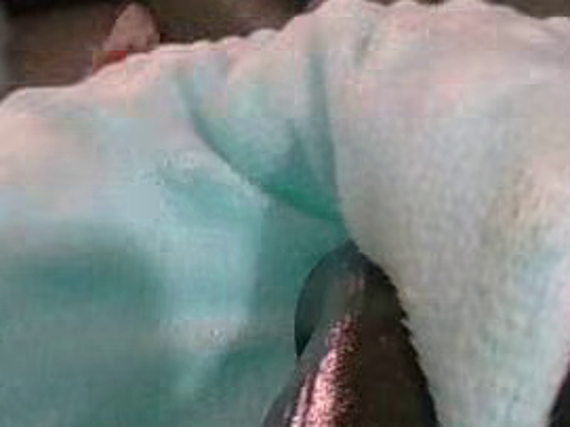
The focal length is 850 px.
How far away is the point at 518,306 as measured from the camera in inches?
2.43

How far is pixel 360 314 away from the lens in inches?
2.74

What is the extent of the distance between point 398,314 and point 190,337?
0.046 meters

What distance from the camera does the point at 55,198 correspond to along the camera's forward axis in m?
0.121

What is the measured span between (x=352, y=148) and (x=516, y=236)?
28 millimetres

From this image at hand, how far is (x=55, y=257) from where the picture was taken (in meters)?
0.114

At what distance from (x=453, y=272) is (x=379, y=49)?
4.3 centimetres

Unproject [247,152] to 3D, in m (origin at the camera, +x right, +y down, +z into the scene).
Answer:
(-0.005, -0.008, 0.117)

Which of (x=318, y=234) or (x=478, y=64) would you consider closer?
(x=478, y=64)

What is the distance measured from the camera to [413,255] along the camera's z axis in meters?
0.069

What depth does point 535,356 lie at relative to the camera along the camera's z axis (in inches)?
2.39

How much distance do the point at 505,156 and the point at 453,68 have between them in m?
0.017

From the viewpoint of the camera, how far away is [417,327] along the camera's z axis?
0.220 feet

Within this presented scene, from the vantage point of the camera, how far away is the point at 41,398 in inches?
4.09

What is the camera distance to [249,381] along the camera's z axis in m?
0.107

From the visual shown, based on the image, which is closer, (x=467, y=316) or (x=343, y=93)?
(x=467, y=316)

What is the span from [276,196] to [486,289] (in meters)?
0.055

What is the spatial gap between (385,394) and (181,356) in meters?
0.050

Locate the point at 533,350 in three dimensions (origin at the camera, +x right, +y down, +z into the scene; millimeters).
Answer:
(18, 10, 61)

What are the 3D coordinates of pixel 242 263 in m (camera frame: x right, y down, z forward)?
(-0.005, 0.007, 0.114)
